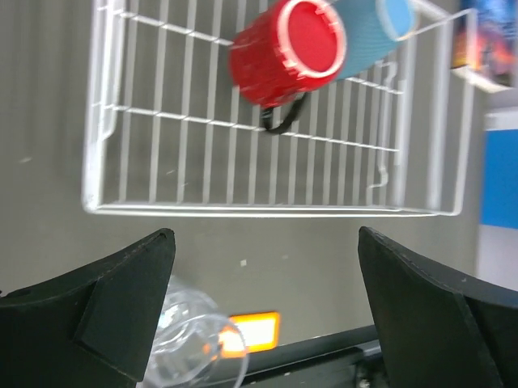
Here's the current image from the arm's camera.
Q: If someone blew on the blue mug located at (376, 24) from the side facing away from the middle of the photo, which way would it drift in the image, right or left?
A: left
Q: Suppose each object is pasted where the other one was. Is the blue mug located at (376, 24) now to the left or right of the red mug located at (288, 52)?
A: left
